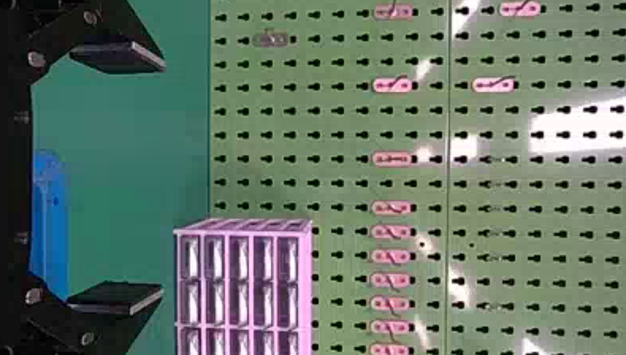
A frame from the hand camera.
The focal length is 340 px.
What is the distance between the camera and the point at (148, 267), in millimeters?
Looks like 507 millimeters.
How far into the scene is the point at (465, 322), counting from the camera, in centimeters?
Close to 69.3 centimeters.
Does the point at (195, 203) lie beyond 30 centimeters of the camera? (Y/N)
Y
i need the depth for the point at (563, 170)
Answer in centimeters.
It's 66.8 centimeters away.
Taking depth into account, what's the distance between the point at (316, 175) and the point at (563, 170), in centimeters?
It comes to 49.4 centimeters.
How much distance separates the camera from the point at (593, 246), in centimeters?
66.7 centimeters.
